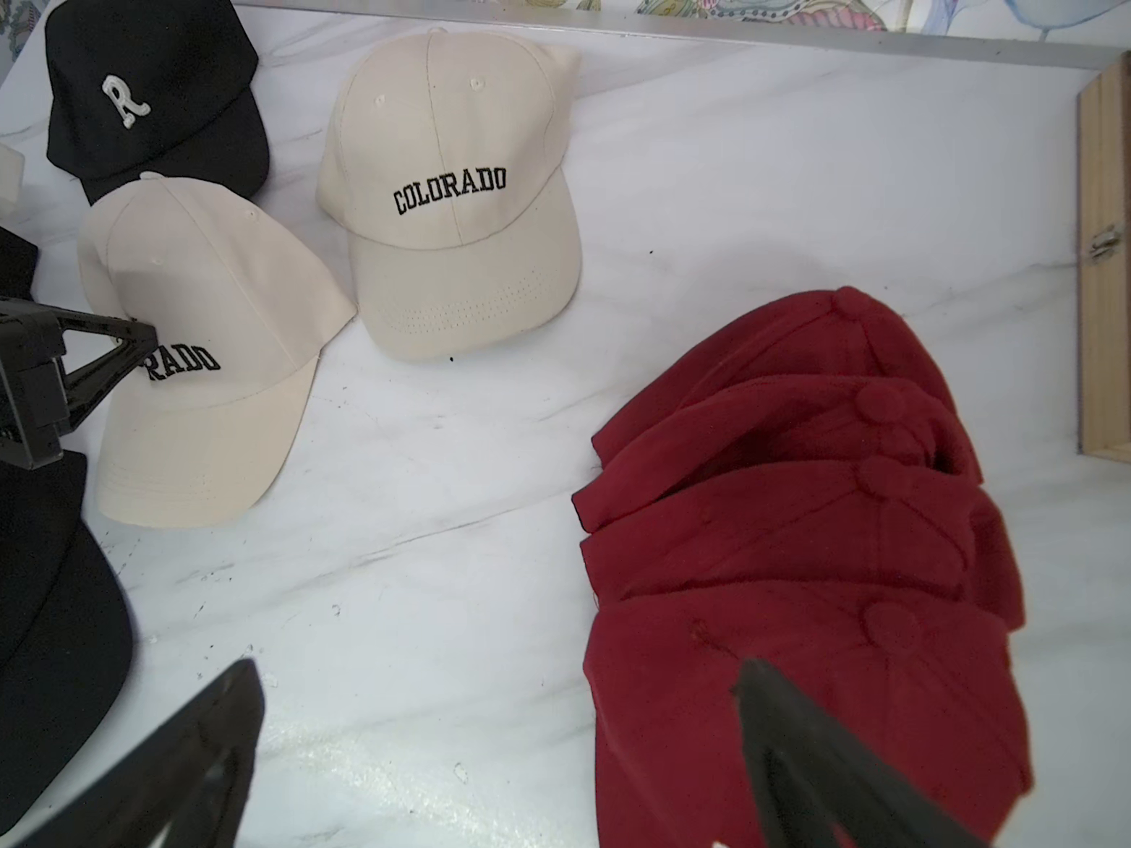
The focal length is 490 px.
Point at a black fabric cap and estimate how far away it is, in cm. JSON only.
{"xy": [168, 52], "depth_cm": 38.9}
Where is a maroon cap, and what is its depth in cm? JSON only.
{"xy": [795, 417], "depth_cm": 21.1}
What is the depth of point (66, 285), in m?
0.432
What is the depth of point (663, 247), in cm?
35.1
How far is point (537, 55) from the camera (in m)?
0.317
